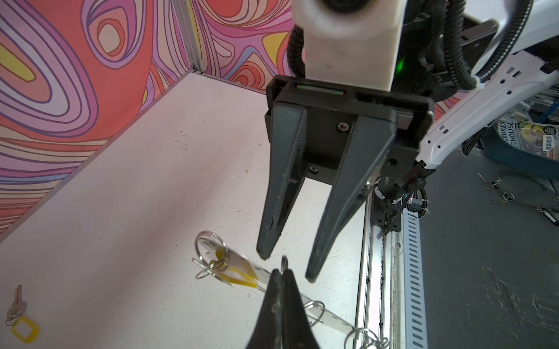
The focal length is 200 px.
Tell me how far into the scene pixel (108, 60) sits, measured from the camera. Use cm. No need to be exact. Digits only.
52

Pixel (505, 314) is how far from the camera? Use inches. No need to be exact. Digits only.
16

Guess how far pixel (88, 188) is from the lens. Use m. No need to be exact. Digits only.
0.47

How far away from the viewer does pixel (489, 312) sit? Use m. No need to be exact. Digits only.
0.39

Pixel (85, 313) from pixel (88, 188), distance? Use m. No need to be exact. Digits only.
0.26

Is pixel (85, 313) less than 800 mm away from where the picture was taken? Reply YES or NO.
YES

